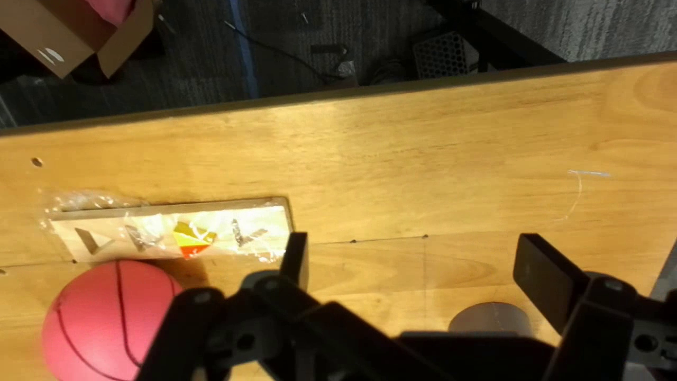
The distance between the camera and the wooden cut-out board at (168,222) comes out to 0.348 meters.
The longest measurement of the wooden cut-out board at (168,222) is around 0.219 meters.
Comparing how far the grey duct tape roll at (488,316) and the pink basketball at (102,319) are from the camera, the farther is the grey duct tape roll.
